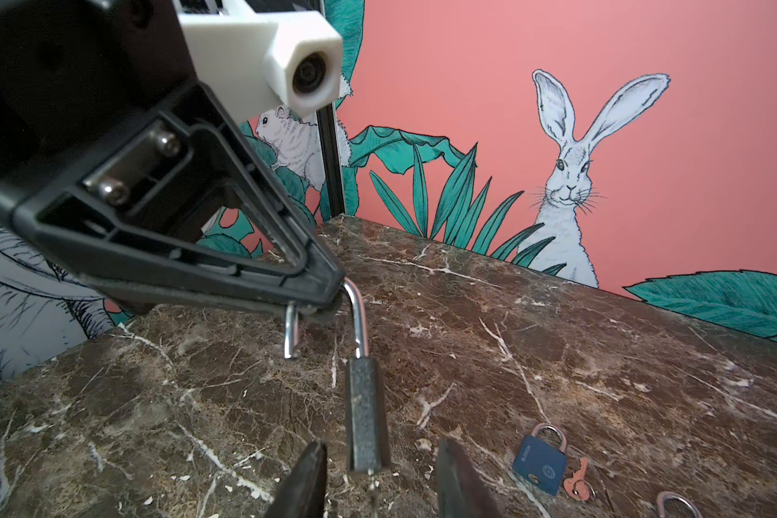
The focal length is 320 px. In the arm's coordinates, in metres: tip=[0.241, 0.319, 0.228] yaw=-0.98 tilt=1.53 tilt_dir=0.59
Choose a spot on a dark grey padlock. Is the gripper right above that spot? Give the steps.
Dark grey padlock: at (366, 418)
Spot straight below the gripper: (375, 456)
Gap right in the image ≈ -0.002 m
Gap up in the image ≈ 0.003 m
Image right, in the arm's axes = (cos(yaw), sin(yaw)) = (cos(-0.98), sin(-0.98)) = (0.557, -0.830)
Image up, in the arm's axes = (-sin(yaw), cos(yaw)) = (0.830, 0.557)
Move = gap right * image right + gap up * image up = -0.002 * (0.557, -0.830) + 0.003 * (0.830, 0.557) = (0.001, 0.003) m
New position = tip + move = (0.241, 0.319) + (0.001, 0.003) = (0.242, 0.322) m
Distance to move = sqrt(0.001^2 + 0.003^2) = 0.003 m
Lined up (within 0.02 m)? 0.003 < 0.02, so yes
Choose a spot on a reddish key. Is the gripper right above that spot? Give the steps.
Reddish key: at (576, 482)
Spot straight below the gripper: (375, 456)
Gap right in the image ≈ 0.166 m
Gap up in the image ≈ 0.103 m, after correcting for the viewing angle (in raw pixels, the point is below the landing spot)
Image right, in the arm's axes = (cos(yaw), sin(yaw)) = (cos(-0.98), sin(-0.98)) = (0.557, -0.830)
Image up, in the arm's axes = (-sin(yaw), cos(yaw)) = (0.830, 0.557)
Move = gap right * image right + gap up * image up = 0.166 * (0.557, -0.830) + 0.103 * (0.830, 0.557) = (0.178, -0.080) m
New position = tip + move = (0.241, 0.319) + (0.178, -0.080) = (0.419, 0.239) m
Distance to move = sqrt(0.178^2 + (-0.080)^2) = 0.195 m
Lined up (within 0.02 m)? 0.195 >= 0.02, so no
